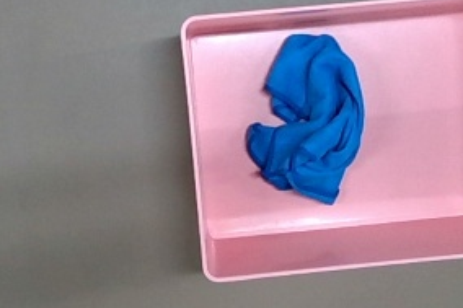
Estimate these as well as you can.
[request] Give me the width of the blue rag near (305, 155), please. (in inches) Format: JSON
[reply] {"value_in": 4}
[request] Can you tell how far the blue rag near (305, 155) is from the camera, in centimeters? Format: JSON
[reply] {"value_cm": 62}
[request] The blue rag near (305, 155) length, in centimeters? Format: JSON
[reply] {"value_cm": 16}
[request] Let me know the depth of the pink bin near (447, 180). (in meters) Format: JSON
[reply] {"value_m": 0.66}
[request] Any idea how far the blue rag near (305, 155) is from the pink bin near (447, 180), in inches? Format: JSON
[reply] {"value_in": 7}
